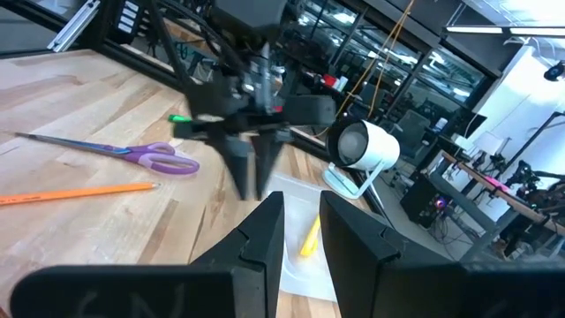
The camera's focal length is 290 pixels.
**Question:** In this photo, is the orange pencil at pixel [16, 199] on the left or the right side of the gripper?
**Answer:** left

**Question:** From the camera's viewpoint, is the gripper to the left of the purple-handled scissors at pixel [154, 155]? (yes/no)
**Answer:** No.

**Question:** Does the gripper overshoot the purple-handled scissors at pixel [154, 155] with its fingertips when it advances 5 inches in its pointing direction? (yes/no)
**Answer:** No.

